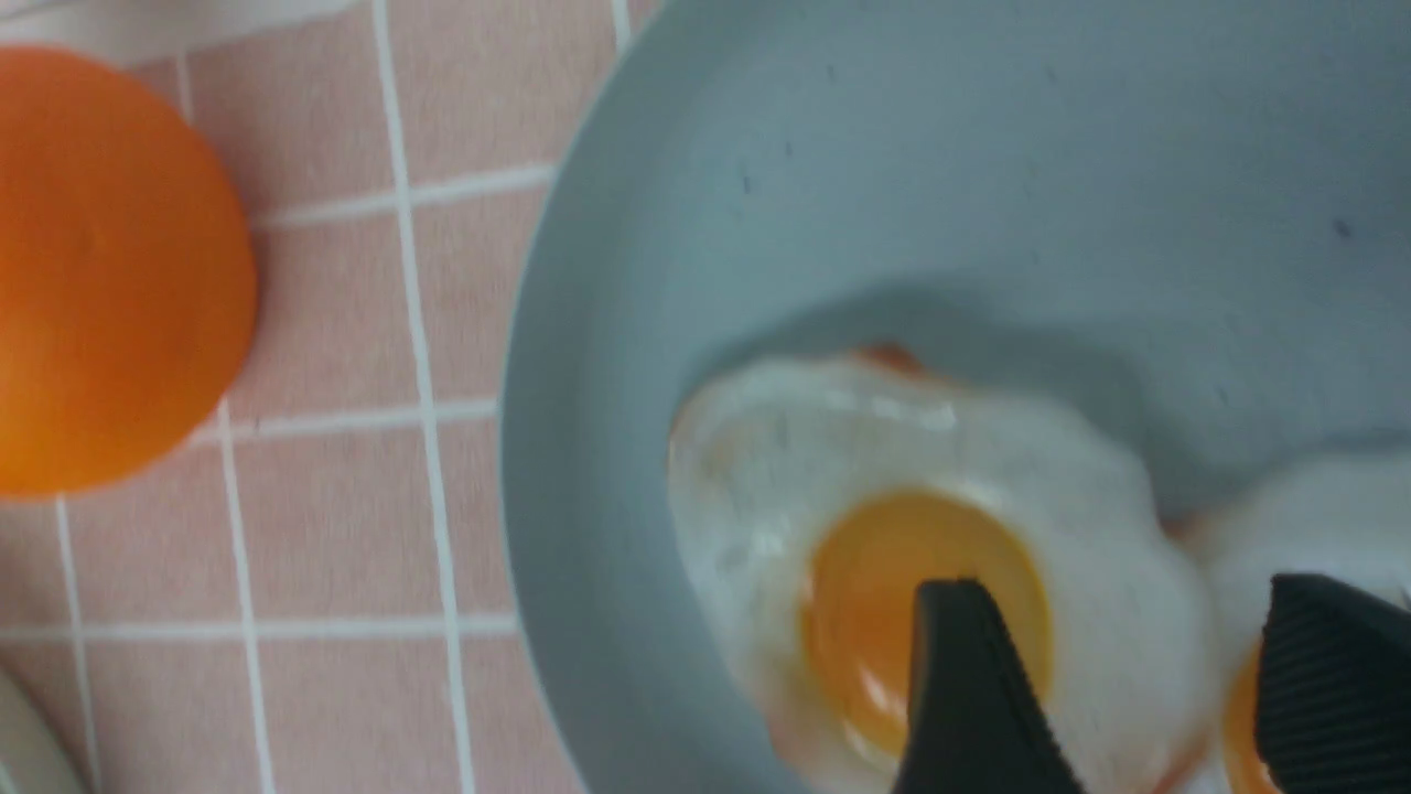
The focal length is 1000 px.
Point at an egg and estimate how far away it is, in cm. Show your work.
Position in the image: (869, 478)
Edges: (686, 574), (1197, 574)
Apparent span = 1197 − 686 = 511 px
Actual span ≈ 8.2 cm
Distance from the camera = focal length × actual span / apparent span = 1000 × 8.2 / 511 = 16.0 cm
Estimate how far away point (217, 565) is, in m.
0.22
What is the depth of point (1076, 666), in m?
0.16
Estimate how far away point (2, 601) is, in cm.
24.3
